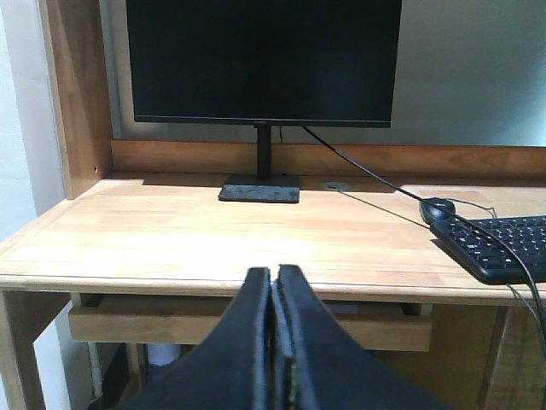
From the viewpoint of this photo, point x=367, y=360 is 73 mm away.
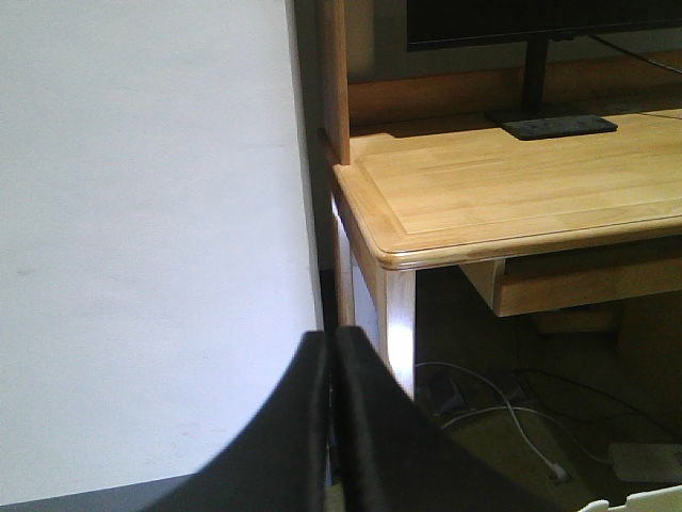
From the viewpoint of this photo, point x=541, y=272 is 627 mm away.
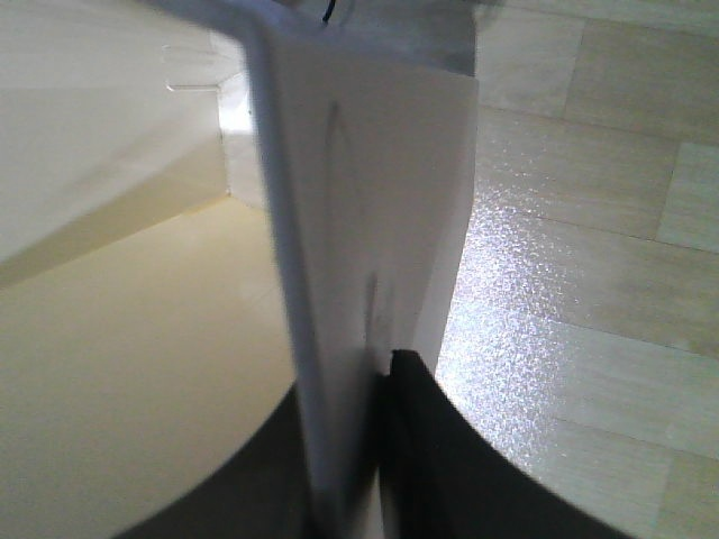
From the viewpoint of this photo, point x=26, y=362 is 309 mm away.
